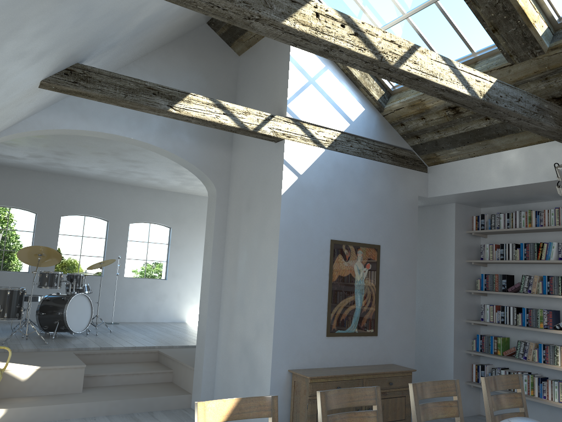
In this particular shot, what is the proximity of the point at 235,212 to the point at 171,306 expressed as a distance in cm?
573

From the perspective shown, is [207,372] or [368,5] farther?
[207,372]

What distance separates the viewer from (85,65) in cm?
438

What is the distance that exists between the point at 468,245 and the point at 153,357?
4755 millimetres

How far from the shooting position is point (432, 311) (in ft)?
21.8

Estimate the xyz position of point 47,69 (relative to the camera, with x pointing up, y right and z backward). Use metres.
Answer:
(1.09, -1.80, -3.76)

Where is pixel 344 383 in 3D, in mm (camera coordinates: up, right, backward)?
(-1729, 637, -4891)

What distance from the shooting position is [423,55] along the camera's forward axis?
3.49 metres

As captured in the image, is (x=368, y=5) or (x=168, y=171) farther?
(x=168, y=171)

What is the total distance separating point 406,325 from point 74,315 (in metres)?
5.11

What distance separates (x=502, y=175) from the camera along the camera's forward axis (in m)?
5.41

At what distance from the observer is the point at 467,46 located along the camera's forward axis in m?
4.91

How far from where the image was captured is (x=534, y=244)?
5.94 metres

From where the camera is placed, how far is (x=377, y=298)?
5.66 metres

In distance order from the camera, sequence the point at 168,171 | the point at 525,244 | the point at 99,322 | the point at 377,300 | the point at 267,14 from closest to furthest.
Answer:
the point at 267,14 < the point at 377,300 < the point at 525,244 < the point at 168,171 < the point at 99,322

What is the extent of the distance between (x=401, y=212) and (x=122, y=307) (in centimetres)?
684

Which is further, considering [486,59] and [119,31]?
[486,59]

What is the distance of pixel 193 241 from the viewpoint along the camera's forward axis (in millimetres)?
11335

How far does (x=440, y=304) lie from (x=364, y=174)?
2213 millimetres

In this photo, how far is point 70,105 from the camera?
5.25 m

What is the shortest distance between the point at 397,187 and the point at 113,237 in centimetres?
671

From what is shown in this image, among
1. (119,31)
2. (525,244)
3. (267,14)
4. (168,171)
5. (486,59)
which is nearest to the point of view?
(267,14)

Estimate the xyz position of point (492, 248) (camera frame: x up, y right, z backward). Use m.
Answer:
(-0.50, 2.78, -6.41)
